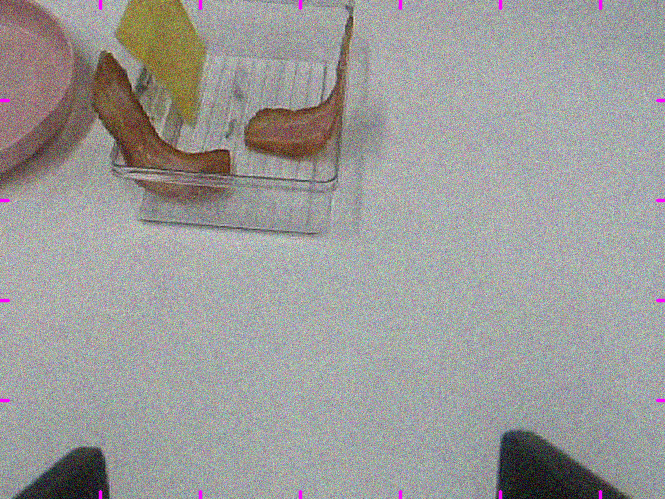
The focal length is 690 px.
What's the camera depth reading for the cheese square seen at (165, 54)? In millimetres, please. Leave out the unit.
455

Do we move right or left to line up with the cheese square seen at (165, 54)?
left

